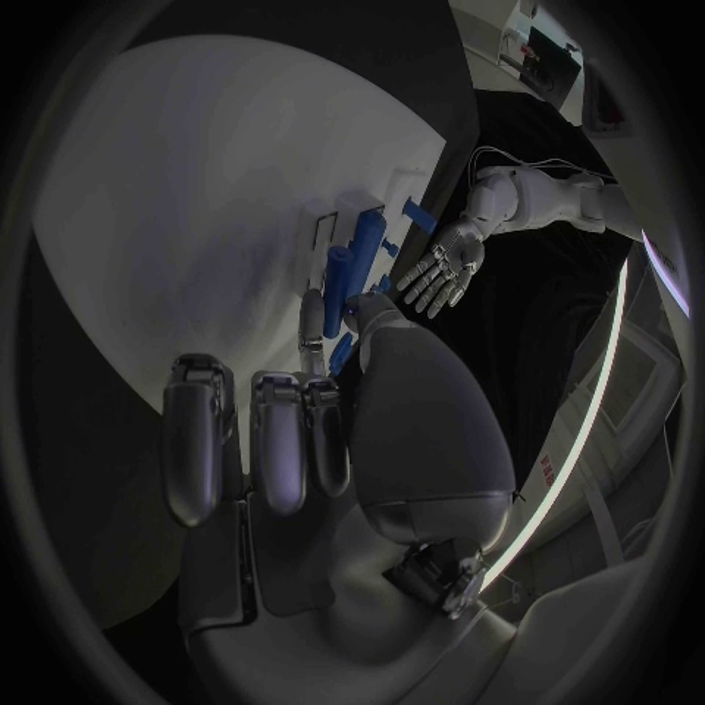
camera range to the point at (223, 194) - 6.1 cm.
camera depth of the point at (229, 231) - 7.4 cm.
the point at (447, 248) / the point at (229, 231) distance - 40.0 cm.
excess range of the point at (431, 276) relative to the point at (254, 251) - 26.9 cm.
